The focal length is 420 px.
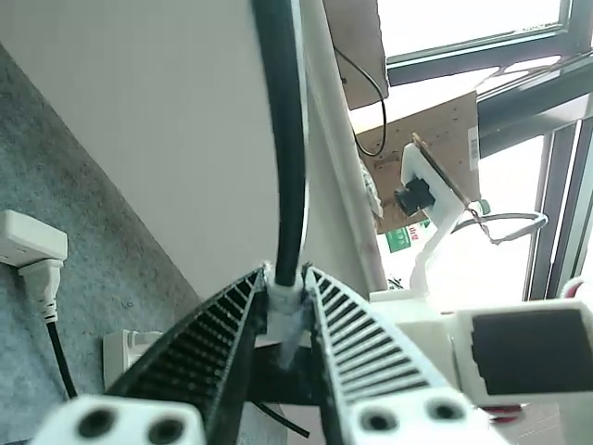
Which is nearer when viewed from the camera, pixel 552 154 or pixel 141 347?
pixel 141 347

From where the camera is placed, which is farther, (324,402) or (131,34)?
(131,34)

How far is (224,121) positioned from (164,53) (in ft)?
0.30

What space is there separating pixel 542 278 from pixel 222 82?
2279mm

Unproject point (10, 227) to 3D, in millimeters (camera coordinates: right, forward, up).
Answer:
(-165, 242, -3)

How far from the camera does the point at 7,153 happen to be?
29.0cm

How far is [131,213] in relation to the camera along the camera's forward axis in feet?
1.46

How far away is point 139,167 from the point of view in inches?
18.32

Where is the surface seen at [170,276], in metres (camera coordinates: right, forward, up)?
(-0.144, 0.478, -0.061)

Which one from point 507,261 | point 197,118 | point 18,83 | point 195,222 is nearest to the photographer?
point 18,83

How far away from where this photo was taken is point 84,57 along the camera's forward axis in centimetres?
37.9

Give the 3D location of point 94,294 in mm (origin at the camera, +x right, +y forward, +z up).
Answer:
(-155, 322, -55)

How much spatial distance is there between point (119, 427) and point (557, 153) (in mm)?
2173

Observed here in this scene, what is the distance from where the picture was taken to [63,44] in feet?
1.20

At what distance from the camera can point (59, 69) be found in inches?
14.94

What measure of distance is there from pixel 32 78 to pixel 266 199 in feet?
0.91

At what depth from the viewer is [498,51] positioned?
141.6 cm

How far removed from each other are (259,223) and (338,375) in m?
0.49

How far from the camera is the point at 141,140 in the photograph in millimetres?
445

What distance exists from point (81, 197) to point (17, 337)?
156mm

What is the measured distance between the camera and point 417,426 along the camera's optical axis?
71mm

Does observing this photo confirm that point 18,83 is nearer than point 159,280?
Yes

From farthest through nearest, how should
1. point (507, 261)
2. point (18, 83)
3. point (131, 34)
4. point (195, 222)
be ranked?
1. point (507, 261)
2. point (195, 222)
3. point (131, 34)
4. point (18, 83)
